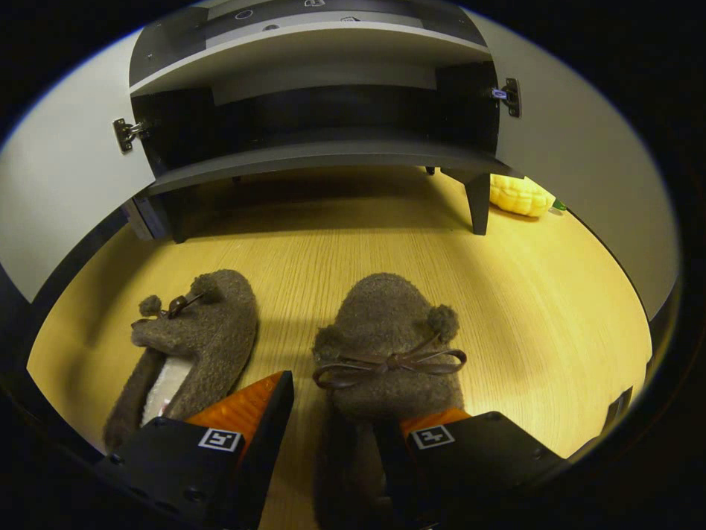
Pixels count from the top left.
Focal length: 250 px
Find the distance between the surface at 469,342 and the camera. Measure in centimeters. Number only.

19.4

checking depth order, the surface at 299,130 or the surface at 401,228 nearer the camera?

surface at 401,228

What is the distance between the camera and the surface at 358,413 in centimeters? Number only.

9.4

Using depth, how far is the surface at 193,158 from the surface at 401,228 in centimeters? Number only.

37.3

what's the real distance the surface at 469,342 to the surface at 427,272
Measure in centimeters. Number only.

10.5

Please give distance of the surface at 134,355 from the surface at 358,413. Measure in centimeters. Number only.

26.8

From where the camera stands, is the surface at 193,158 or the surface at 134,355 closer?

surface at 134,355

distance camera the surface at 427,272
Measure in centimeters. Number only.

26.8

